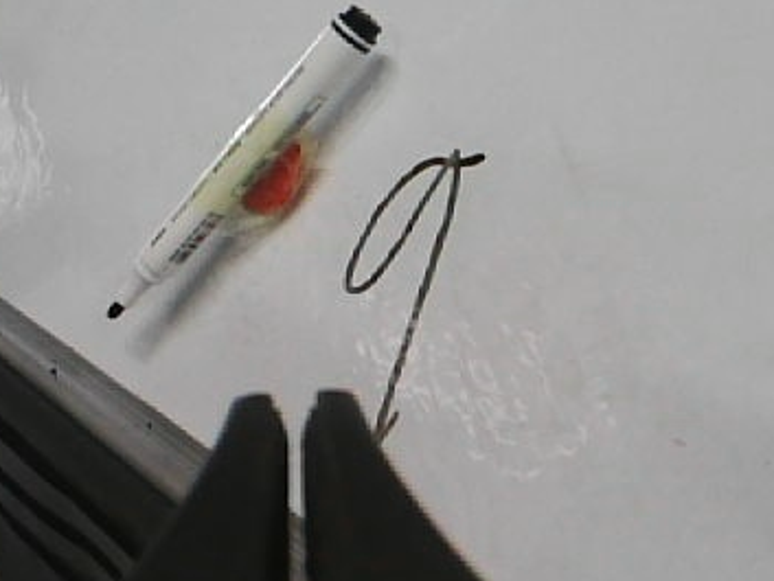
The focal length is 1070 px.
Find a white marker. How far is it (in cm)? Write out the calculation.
Position in the image: (334, 58)
Opposite edges: (112, 317), (369, 18)
Apparent size = sqrt((369 - 112)^2 + (317 - 18)^2) = 394 px
Real size ≈ 13.6 cm
Depth = focal length * real size / apparent size = 1070 * 13.6 / 394 = 36.9 cm
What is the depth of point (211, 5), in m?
0.42
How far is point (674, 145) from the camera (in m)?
0.28
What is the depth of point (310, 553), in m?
0.09
